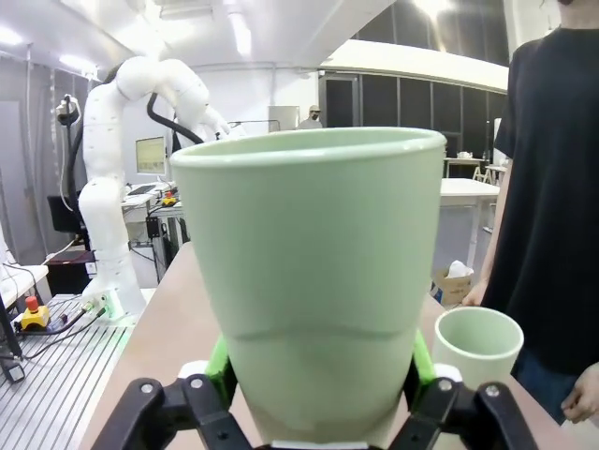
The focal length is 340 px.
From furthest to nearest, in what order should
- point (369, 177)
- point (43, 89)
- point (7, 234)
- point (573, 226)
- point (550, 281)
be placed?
point (43, 89)
point (7, 234)
point (550, 281)
point (573, 226)
point (369, 177)

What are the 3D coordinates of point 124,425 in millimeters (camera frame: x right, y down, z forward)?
(-48, 52, 74)

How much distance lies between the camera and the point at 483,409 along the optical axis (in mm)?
84

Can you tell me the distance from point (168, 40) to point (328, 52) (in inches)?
95.49

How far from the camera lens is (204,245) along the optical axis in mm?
79

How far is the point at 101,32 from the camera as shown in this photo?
3.16m

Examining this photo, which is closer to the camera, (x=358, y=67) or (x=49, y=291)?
(x=49, y=291)

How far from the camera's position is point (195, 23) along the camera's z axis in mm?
3492

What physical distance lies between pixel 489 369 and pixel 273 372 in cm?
23.0

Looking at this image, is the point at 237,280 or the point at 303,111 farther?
the point at 303,111

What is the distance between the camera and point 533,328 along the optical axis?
0.48m

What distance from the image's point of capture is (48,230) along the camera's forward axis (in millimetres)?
3735

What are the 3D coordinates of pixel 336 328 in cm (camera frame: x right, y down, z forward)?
(0.9, 2.2, 7.9)

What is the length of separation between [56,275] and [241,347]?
2.58 m

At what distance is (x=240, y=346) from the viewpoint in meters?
0.09

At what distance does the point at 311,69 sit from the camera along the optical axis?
5.41 metres

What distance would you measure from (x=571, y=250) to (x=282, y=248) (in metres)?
0.55

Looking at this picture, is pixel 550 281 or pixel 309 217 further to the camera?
pixel 550 281

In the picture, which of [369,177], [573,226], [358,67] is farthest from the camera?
[358,67]

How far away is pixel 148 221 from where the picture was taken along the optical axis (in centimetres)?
243.2

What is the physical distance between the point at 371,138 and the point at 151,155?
3442 millimetres

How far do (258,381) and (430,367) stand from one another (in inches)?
2.35

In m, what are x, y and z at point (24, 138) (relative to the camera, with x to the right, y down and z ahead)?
(-3.463, -1.250, 3.101)
